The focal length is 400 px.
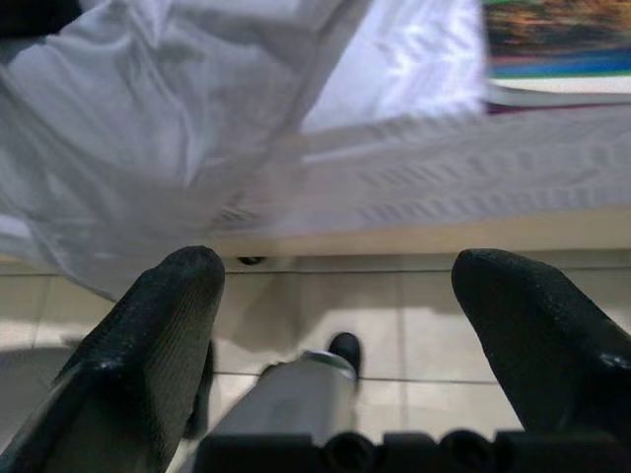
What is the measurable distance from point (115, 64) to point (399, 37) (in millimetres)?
232

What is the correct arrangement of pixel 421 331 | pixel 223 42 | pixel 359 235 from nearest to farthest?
1. pixel 223 42
2. pixel 359 235
3. pixel 421 331

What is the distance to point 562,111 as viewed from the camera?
11.80 inches

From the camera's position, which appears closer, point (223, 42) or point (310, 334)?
point (223, 42)

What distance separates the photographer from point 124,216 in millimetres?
337

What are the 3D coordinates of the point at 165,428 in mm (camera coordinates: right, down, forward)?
(-26, 34, 69)

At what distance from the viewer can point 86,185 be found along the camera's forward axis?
1.050 feet

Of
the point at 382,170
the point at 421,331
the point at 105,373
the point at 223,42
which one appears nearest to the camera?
the point at 105,373

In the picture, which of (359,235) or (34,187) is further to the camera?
(359,235)

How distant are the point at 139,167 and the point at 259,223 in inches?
6.36

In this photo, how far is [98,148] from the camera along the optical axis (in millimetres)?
309

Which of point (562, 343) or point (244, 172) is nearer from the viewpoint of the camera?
point (562, 343)

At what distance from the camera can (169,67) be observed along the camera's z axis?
30.4cm

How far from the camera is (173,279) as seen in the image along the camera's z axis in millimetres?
78

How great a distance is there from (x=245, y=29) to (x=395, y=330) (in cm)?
53.7

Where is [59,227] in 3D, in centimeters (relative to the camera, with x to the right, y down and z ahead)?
(-21.9, -0.5, 34.0)

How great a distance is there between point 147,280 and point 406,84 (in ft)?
0.990

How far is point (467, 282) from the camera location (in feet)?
0.328

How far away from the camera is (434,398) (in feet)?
2.111

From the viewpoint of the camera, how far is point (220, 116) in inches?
12.20

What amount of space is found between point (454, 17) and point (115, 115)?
28.8 centimetres

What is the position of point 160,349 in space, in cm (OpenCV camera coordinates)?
(-2.5, 1.9, 6.5)

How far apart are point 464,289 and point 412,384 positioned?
614 millimetres
